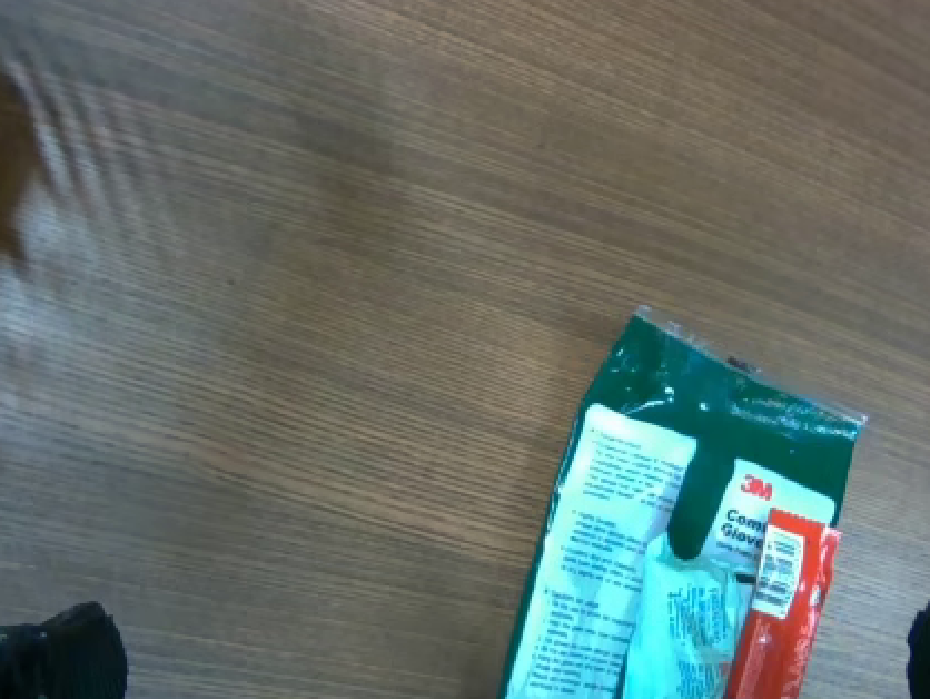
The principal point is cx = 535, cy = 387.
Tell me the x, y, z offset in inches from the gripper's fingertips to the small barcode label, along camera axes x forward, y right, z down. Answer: (7.4, 3.9, 1.4)
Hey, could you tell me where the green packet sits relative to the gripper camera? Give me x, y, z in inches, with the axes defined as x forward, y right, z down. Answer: (12.3, 2.9, 1.0)
